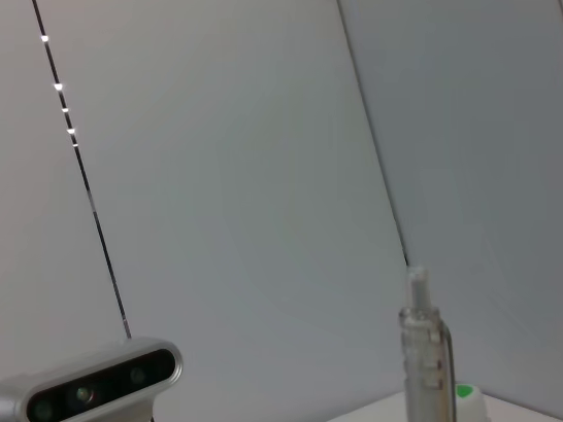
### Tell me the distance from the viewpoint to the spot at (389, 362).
35.6 inches

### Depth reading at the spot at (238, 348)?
33.5 inches

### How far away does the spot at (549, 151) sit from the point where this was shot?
23.7 inches

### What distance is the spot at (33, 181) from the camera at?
30.9 inches

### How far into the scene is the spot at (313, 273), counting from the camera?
34.7 inches

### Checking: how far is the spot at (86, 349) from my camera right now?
31.3 inches

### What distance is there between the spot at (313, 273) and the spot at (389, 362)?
6.8 inches

